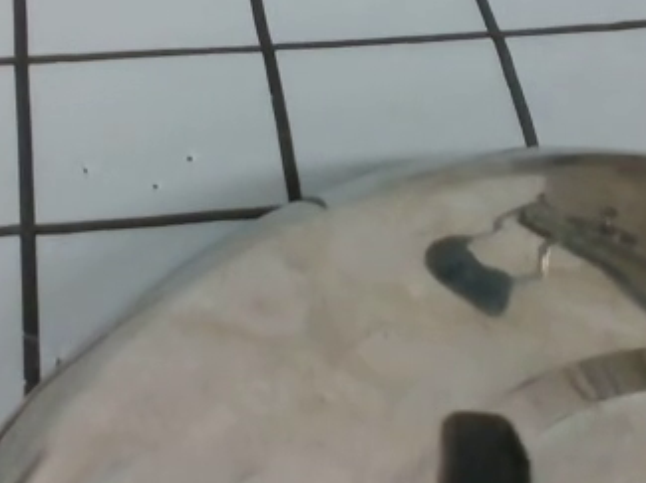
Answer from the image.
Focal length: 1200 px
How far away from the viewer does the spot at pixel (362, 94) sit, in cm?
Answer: The spot at pixel (362, 94) sits about 23.5 cm away.
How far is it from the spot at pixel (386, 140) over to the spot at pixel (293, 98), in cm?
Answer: Straight line: 2.0 cm.
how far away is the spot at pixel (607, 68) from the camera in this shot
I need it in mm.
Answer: 246 mm or so.
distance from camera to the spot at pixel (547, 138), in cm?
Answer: 23.2 cm.
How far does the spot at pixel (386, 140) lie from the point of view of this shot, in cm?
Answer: Its depth is about 22.8 cm.
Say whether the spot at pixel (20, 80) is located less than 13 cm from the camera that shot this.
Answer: nope
